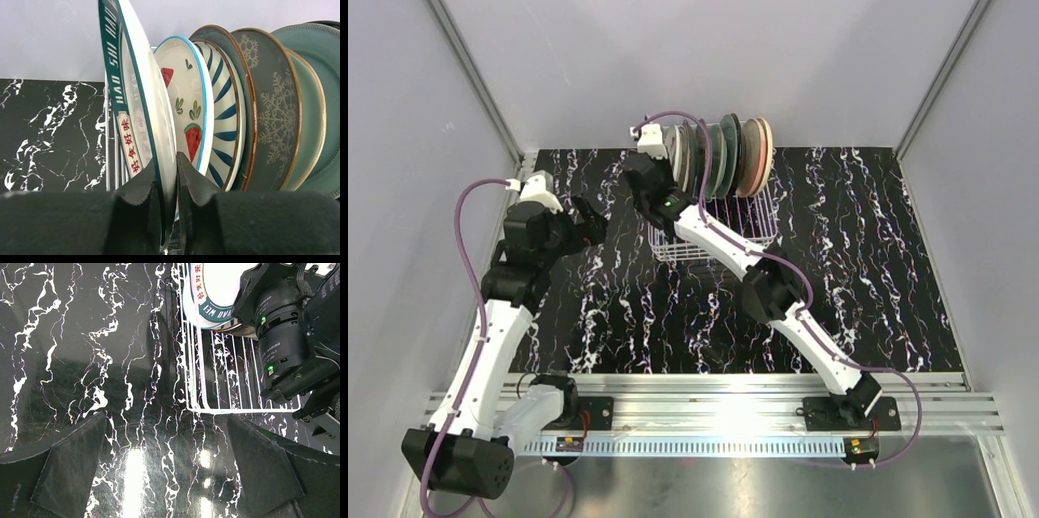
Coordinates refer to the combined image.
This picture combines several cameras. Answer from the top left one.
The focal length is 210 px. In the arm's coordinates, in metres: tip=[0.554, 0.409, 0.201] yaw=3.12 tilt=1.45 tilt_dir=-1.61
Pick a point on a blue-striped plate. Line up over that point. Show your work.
Blue-striped plate: pixel (226, 106)
Going straight down, the gripper lands at: (159, 211)
Offset right in the picture: about 0.047 m
Offset up in the picture: about 0.046 m
Picture right, in the arm's axes = (cos(yaw), sin(yaw)) = (cos(3.12), sin(3.12)) = (-1.000, 0.022)
Picture up, in the arm's axes = (-sin(yaw), cos(yaw)) = (-0.022, -1.000)
Move = offset right * picture right + offset up * picture up = 0.047 * (-1.000, 0.022) + 0.046 * (-0.022, -1.000) = (-0.048, -0.045) m
Target = tip + move = (0.554, 0.409) + (-0.048, -0.045) = (0.506, 0.364) m
Length of the move = sqrt((-0.048)^2 + (-0.045)^2) = 0.066 m
Lined up to begin with (within 0.02 m)? 0.066 >= 0.02, so no
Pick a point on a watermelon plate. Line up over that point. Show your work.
Watermelon plate: pixel (186, 101)
Going straight down, the gripper lands at: (159, 211)
Offset right in the picture: about 0.018 m
Offset up in the picture: about 0.065 m
Picture right, in the arm's axes = (cos(yaw), sin(yaw)) = (cos(3.12), sin(3.12)) = (-1.000, 0.022)
Picture up, in the arm's axes = (-sin(yaw), cos(yaw)) = (-0.022, -1.000)
Move = offset right * picture right + offset up * picture up = 0.018 * (-1.000, 0.022) + 0.065 * (-0.022, -1.000) = (-0.019, -0.065) m
Target = tip + move = (0.554, 0.409) + (-0.019, -0.065) = (0.535, 0.344) m
Length of the move = sqrt((-0.019)^2 + (-0.065)^2) = 0.068 m
Lined up to begin with (within 0.02 m)? 0.068 >= 0.02, so no
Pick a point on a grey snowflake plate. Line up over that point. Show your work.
Grey snowflake plate: pixel (271, 101)
Going straight down, the gripper lands at: (159, 211)
Offset right in the picture: about 0.096 m
Offset up in the picture: about 0.061 m
Picture right, in the arm's axes = (cos(yaw), sin(yaw)) = (cos(3.12), sin(3.12)) = (-1.000, 0.022)
Picture up, in the arm's axes = (-sin(yaw), cos(yaw)) = (-0.022, -1.000)
Move = offset right * picture right + offset up * picture up = 0.096 * (-1.000, 0.022) + 0.061 * (-0.022, -1.000) = (-0.097, -0.059) m
Target = tip + move = (0.554, 0.409) + (-0.097, -0.059) = (0.457, 0.350) m
Length of the move = sqrt((-0.097)^2 + (-0.059)^2) = 0.114 m
Lined up to begin with (within 0.02 m)? 0.114 >= 0.02, so no
